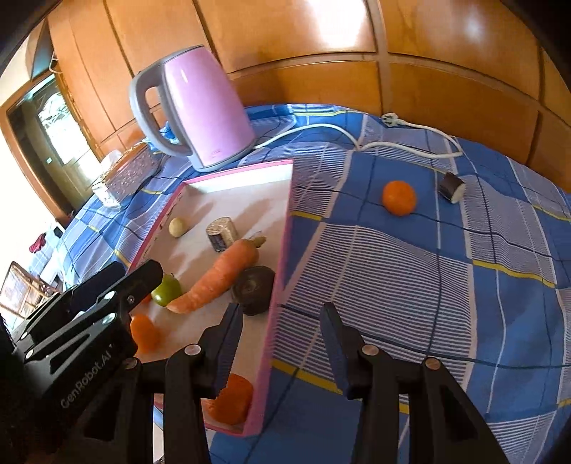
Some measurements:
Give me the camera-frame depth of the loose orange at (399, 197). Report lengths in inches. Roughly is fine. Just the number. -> 8
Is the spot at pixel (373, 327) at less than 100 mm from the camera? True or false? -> false
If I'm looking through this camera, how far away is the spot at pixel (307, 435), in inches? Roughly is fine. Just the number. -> 5
